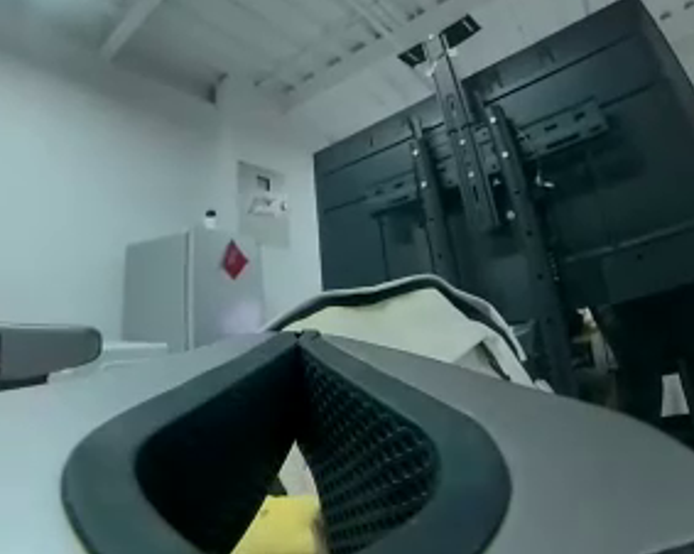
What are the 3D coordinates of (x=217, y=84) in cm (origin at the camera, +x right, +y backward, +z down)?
(-104.5, -255.6, -148.9)

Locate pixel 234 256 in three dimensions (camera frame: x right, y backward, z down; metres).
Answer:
(-0.577, -1.890, -0.090)

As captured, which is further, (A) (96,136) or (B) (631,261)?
(A) (96,136)

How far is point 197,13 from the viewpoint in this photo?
1.857 meters

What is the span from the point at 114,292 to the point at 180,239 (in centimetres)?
59.5

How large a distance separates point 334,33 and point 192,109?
48.19 inches

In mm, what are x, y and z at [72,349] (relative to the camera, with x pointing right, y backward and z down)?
(-170, -212, 58)

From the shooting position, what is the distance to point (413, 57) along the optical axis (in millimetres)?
1048

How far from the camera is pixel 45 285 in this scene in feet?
5.272

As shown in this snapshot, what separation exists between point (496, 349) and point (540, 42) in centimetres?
91.5

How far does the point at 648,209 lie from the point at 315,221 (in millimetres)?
2593

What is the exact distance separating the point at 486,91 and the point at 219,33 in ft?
6.778

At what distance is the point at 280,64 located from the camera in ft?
8.371

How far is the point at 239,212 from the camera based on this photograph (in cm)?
247.8

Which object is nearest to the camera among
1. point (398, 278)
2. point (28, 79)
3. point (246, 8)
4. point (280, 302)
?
point (398, 278)

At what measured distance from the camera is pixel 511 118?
843 mm

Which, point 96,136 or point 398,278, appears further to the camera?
point 96,136

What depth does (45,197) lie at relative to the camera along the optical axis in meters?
1.600

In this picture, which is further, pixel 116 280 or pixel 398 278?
pixel 116 280

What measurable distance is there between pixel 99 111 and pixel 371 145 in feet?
5.860

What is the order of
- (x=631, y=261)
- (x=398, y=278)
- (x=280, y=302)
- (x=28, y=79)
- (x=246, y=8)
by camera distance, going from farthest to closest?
(x=280, y=302)
(x=246, y=8)
(x=28, y=79)
(x=398, y=278)
(x=631, y=261)

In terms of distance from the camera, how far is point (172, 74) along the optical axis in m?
2.259

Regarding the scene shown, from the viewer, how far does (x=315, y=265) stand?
9.970 feet
